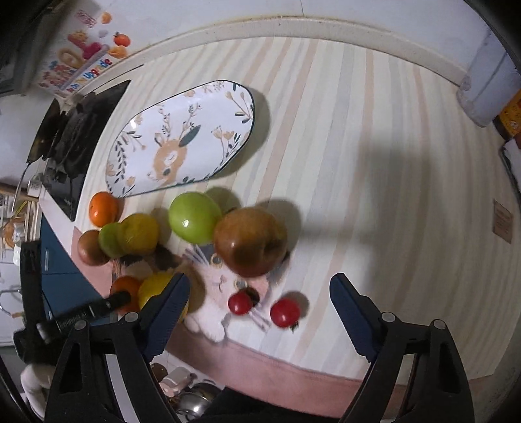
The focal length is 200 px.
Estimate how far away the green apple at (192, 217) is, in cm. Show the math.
Physical span ≈ 5.0 cm
Opposite edges: (184, 239), (203, 193)
Span in the image = √((203 - 184)² + (239 - 193)²) = 50 px
Distance = focal length · physical span / span in the image = 200 · 5.0 / 50 = 20.0 cm
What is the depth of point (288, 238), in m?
0.208
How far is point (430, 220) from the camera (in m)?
0.166
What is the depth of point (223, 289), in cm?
22.0
